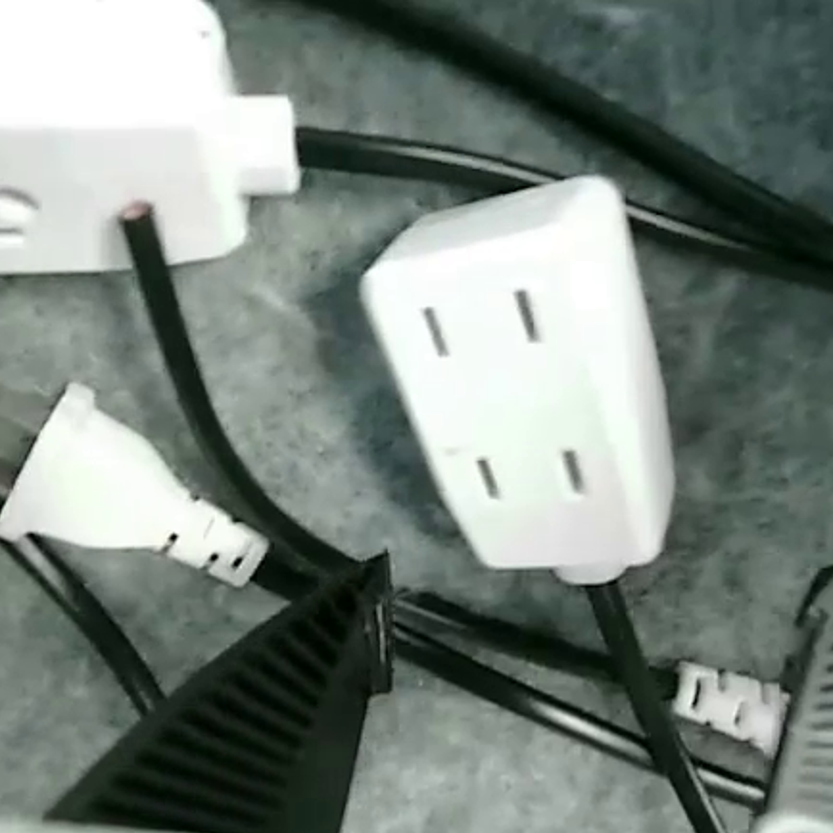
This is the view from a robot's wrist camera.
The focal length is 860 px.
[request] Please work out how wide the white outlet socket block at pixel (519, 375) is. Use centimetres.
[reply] 4 cm
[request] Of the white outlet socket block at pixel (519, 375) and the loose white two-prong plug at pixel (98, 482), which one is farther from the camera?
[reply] The loose white two-prong plug
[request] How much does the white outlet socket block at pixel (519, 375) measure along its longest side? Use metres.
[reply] 0.06 m
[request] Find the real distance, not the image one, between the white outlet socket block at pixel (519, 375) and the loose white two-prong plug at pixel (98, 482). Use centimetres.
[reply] 7 cm
